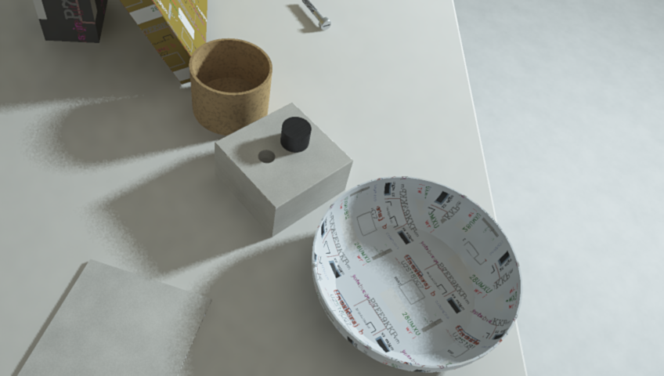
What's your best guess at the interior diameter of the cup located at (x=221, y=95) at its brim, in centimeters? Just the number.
5.7
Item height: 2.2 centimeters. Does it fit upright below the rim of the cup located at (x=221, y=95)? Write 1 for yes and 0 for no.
1
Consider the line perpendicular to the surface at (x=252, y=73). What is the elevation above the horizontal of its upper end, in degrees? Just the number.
1
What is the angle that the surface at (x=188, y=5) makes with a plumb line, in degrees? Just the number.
26
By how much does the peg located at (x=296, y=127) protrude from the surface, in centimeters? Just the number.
1.5
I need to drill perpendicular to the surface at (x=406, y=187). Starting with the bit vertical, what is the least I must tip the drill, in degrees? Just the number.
78
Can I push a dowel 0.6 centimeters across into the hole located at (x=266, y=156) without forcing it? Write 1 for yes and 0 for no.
1
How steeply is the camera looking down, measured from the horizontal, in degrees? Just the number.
53
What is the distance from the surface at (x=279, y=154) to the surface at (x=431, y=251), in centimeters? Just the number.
12.7
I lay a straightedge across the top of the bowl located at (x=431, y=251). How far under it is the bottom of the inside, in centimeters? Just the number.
3.3
